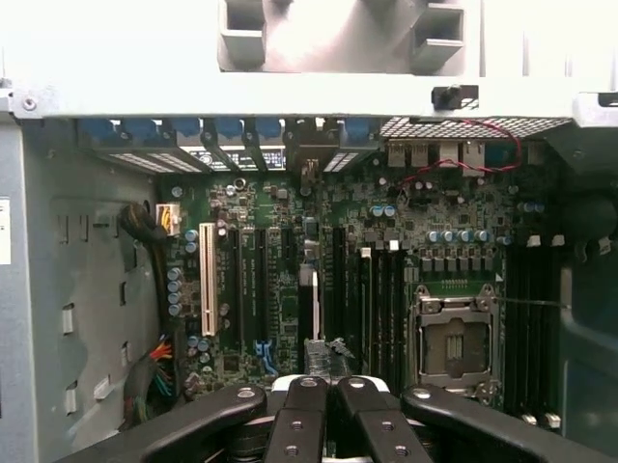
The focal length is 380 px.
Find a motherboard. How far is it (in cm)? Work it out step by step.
Location: (379, 260)
Endpoints: (167, 265), (507, 279)
Apparent span = sqrt((507 - 167)**2 + (279 - 265)**2) = 340 px
Physical span ~ 27.6 cm
Distance = focal length * physical span / apparent span = 380 * 27.6 / 340 = 30.8 cm
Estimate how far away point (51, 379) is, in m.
0.165
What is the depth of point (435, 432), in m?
0.095
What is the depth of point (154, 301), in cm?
28.9
